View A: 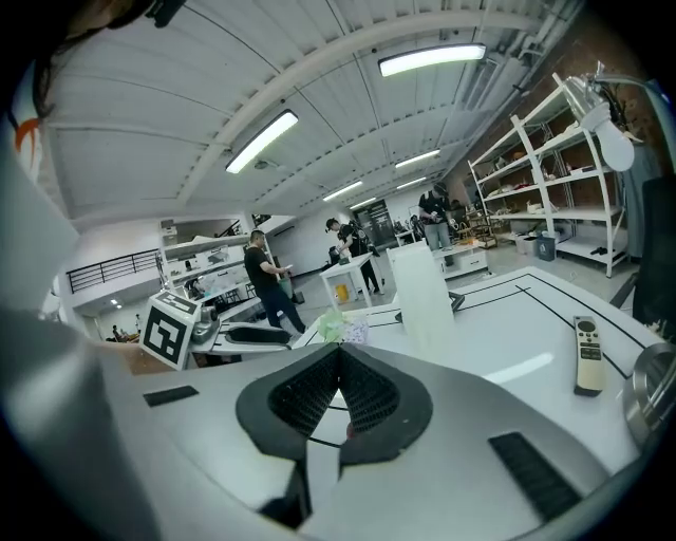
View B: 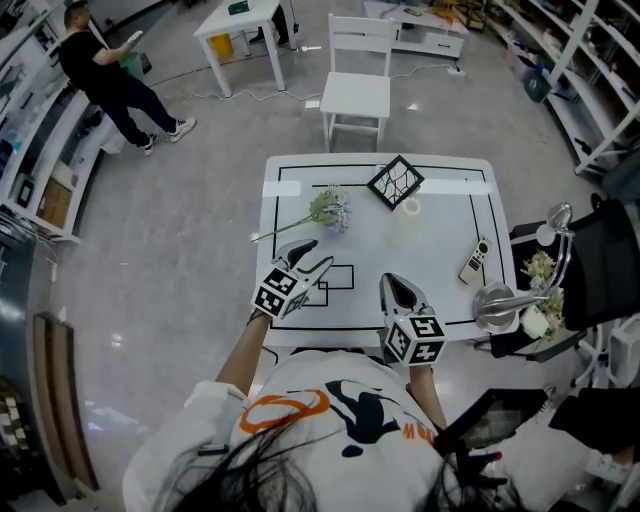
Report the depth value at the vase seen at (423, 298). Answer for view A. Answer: 19 centimetres
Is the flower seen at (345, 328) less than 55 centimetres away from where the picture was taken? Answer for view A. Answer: Yep
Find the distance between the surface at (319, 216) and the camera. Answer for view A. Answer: 500 centimetres
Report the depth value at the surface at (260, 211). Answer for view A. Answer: 397 centimetres
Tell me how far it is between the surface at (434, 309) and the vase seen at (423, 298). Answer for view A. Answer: 2 centimetres
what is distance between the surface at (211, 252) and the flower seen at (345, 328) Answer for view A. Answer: 304 centimetres
